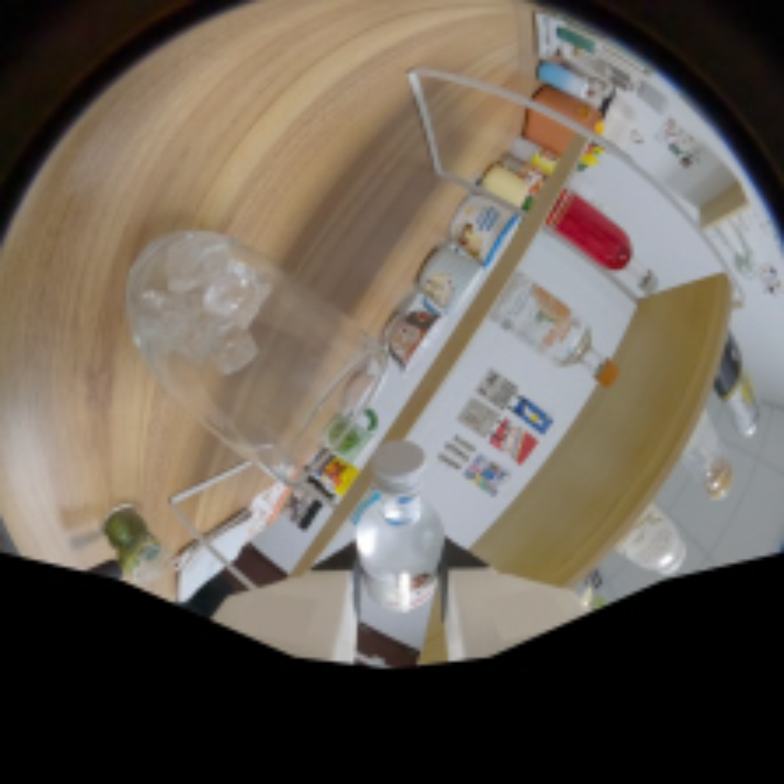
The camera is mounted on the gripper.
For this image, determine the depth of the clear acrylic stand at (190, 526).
235 millimetres, roughly.
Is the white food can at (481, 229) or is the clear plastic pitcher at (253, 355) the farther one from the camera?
Probably the white food can.
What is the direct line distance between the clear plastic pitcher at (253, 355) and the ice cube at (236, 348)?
That's roughly 7 millimetres.
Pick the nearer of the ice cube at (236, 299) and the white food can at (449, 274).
The closer one is the ice cube.
